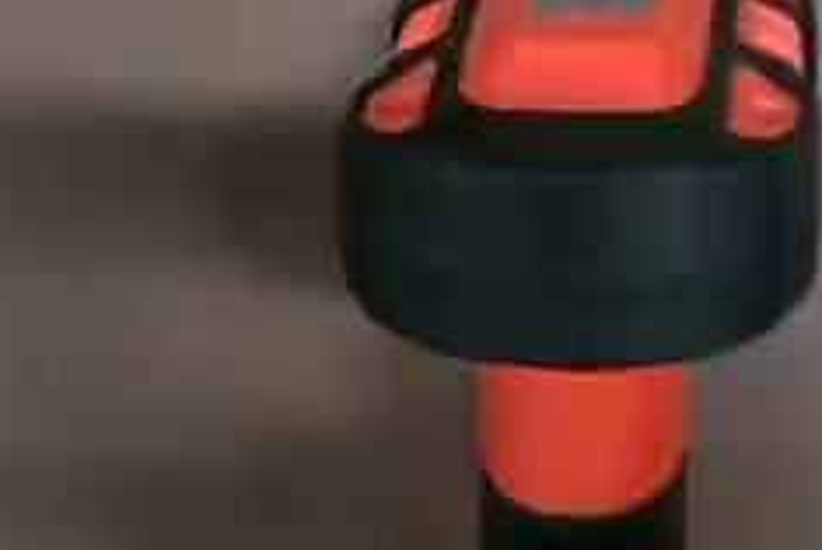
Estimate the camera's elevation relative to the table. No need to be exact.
0.26 metres.
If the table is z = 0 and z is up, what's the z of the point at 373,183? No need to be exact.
0.09 metres.
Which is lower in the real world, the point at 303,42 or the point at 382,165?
The point at 303,42.
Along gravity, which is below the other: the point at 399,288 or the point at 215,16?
The point at 215,16.
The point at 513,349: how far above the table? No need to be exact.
0.09 metres.
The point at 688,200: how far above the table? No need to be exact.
0.09 metres.
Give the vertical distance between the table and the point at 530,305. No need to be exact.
0.09 metres.
